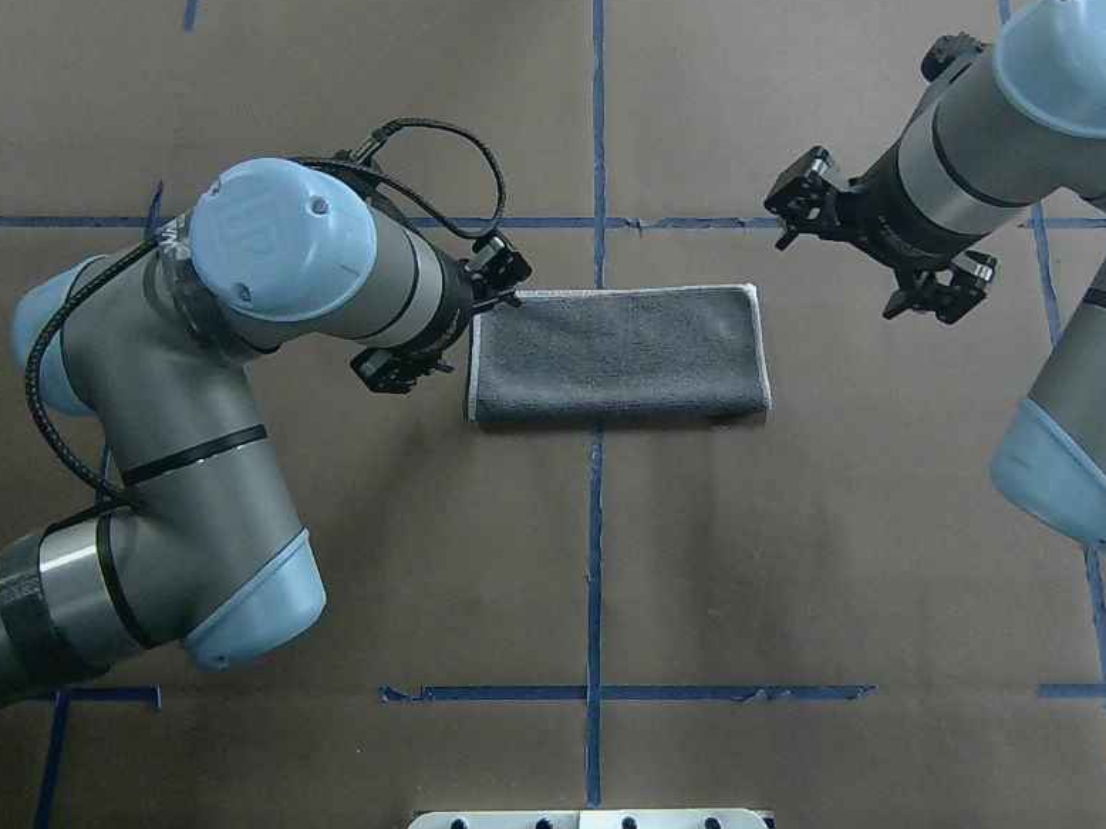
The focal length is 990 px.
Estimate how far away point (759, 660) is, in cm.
76.5
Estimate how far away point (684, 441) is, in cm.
82.5
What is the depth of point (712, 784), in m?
0.73
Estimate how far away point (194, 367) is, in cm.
50.7
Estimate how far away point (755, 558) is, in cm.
79.3
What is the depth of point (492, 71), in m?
0.95
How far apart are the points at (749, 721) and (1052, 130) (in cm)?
50.0
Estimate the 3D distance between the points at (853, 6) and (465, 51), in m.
0.39
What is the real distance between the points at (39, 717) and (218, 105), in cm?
54.1
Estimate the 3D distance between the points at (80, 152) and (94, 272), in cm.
49.7
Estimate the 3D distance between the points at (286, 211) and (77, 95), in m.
0.62
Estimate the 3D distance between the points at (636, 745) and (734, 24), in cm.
66.4
